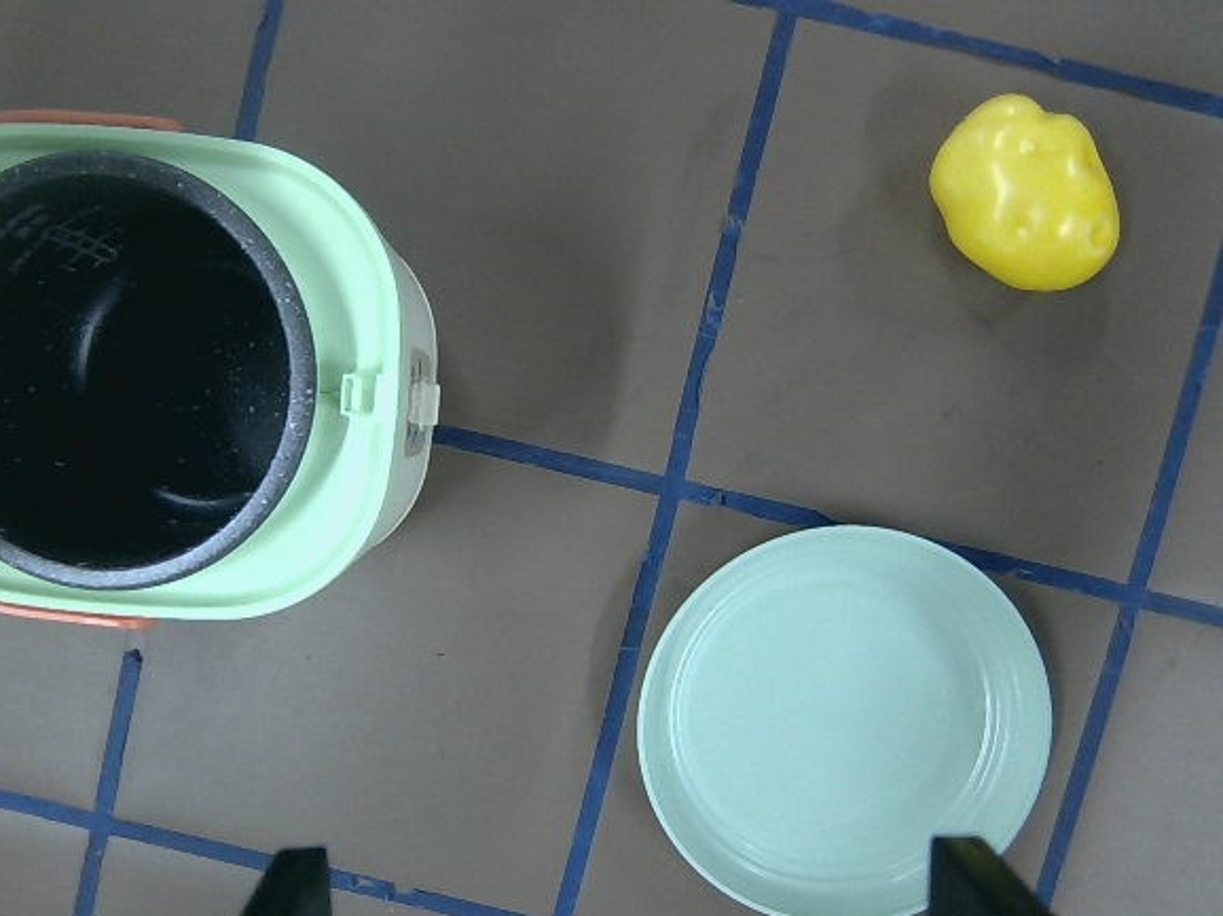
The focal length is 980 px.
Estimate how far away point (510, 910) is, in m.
0.51
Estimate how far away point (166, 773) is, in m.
0.51
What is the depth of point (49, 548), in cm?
33.8
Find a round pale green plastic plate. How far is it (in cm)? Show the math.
Position in the image: (845, 699)
Edges: (677, 848), (1006, 599)
Size in pixels = √((1006 - 677)² + (848 - 599)²) = 413 px
Actual size ≈ 20.1 cm
Distance from the camera = focal length · actual size / size in pixels = 980 · 20.1 / 413 = 47.7 cm
